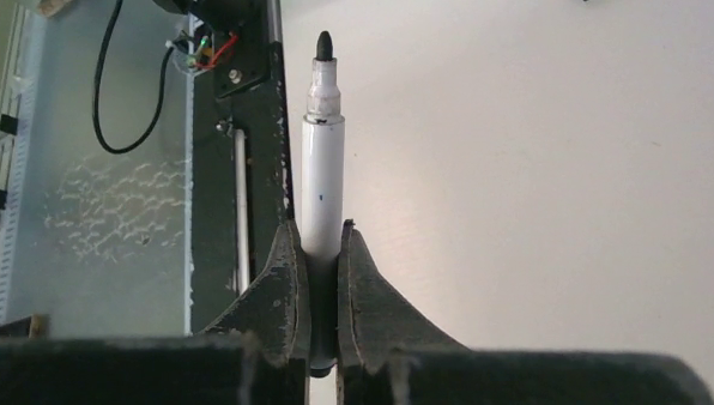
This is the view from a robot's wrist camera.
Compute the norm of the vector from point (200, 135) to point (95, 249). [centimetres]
19.1 cm
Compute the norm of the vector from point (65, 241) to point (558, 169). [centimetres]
56.7 cm
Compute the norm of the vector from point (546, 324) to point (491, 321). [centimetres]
3.5 cm
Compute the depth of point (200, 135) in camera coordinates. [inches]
21.2 in
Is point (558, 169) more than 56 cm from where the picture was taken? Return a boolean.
false
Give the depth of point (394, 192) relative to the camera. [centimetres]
41.2 cm
